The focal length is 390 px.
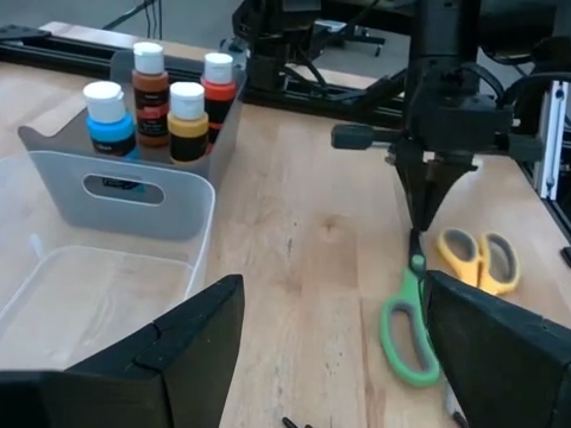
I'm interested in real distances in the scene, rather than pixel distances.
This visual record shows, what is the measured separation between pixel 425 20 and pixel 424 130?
3.80 inches

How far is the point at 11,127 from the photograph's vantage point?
1.381 feet

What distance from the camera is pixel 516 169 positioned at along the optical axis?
19.47 inches

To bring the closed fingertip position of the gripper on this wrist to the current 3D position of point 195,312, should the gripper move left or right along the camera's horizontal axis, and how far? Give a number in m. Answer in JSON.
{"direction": "left", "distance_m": 0.032}

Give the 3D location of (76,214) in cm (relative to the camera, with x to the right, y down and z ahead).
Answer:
(-16.6, 0.1, 31.0)

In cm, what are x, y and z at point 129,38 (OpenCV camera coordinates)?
(-26.2, -29.4, 65.1)

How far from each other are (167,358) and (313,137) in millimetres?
451

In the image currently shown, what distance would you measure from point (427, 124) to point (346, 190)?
0.13m

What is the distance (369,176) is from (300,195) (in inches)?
3.72

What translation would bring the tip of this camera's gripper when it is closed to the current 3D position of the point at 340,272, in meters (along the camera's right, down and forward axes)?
(0.034, 0.029, 0.214)

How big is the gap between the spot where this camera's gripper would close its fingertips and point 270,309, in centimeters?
18.7

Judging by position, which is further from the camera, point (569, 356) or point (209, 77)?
point (209, 77)

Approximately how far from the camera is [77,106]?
1.547 feet

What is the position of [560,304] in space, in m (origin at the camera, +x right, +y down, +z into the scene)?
(0.239, 0.079, 0.323)

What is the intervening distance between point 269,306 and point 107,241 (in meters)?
0.14

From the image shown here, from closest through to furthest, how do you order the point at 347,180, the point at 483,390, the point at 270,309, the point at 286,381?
the point at 483,390, the point at 286,381, the point at 270,309, the point at 347,180

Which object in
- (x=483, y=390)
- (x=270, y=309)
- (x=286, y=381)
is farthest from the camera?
(x=270, y=309)

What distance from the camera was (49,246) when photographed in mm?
304

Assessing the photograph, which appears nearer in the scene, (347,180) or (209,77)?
(209,77)

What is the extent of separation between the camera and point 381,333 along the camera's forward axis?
0.918 ft

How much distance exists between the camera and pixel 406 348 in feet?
0.91

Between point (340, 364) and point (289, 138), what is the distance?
0.981 ft

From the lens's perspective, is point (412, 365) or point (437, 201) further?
point (437, 201)

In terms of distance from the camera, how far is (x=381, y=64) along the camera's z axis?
116.78 inches

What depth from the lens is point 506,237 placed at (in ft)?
1.27

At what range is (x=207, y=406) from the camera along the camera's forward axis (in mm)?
77

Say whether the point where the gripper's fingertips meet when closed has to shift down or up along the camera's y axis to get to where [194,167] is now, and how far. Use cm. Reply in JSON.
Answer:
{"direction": "up", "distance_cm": 5.3}
